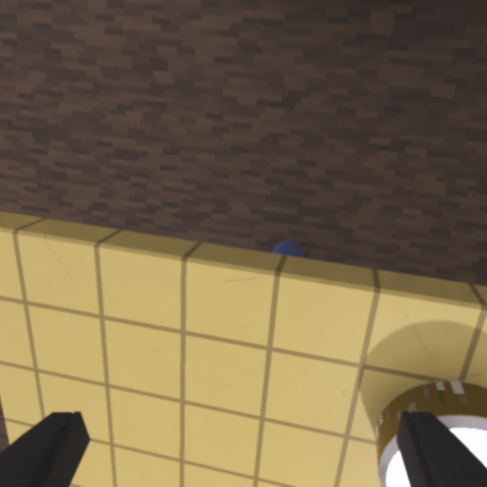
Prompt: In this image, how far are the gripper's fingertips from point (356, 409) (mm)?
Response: 154

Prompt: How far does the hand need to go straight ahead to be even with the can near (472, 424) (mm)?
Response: 54

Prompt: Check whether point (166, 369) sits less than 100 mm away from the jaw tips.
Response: no

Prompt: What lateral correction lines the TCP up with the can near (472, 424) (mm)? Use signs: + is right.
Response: 107

